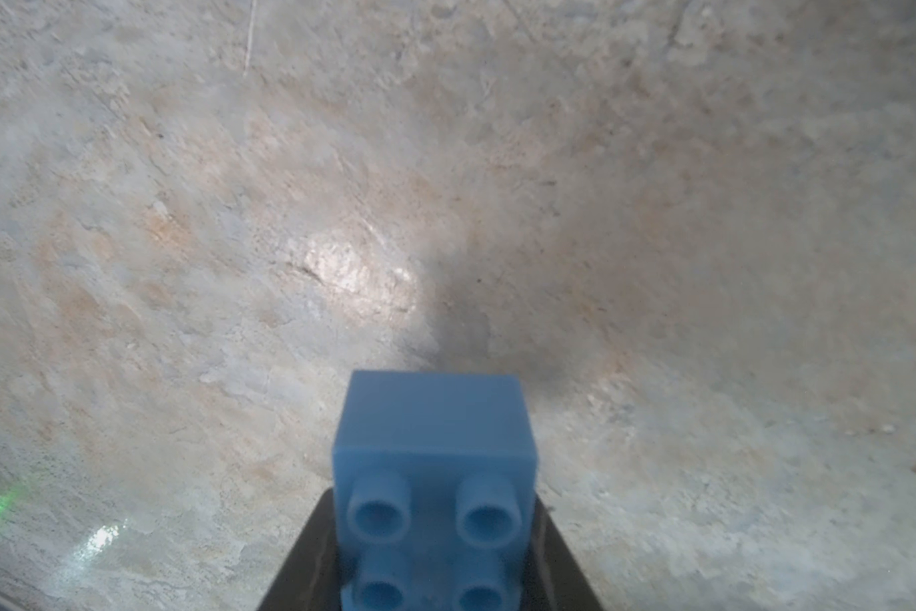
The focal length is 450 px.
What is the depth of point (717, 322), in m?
0.099
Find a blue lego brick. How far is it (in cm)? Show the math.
Position in the image: (433, 447)
Opposite edges: (335, 498), (534, 498)
Apparent span = 534 - 335 = 199 px
Physical span ≈ 3.3 cm
Depth = focal length × physical span / apparent span = 450 × 3.3 / 199 = 7.5 cm
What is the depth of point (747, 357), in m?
0.099
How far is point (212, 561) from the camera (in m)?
0.157
